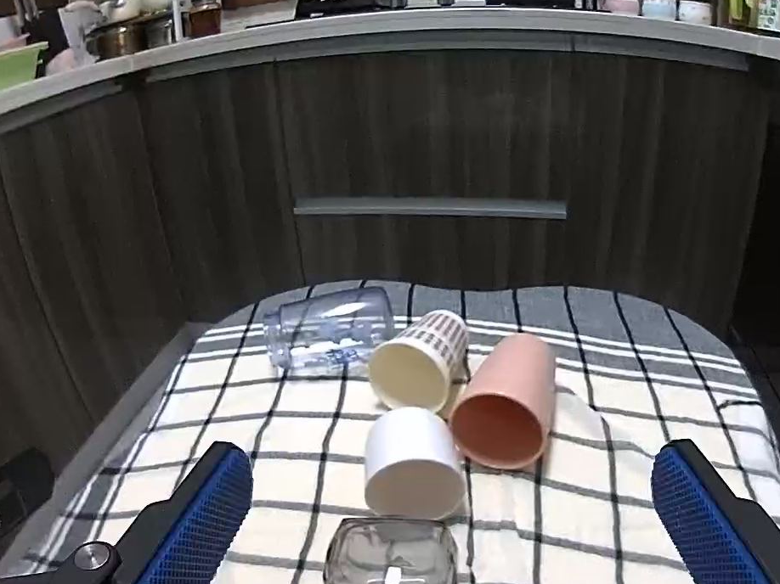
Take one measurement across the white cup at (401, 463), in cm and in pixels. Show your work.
Physical size ~ 6.4 cm
Endpoints: (364, 463), (460, 463)
Size in pixels = 460 - 364 = 96 px
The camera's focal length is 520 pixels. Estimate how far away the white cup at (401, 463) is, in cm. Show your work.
Depth = focal length * physical size / size in pixels = 520 * 6.4 / 96 = 34.7 cm
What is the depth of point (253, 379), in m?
0.500
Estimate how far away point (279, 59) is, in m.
0.960
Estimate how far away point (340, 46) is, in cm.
93.7
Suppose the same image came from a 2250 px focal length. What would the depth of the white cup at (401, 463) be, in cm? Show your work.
Depth = focal length * physical size / size in pixels = 2250 * 6.4 / 96 = 150.0 cm
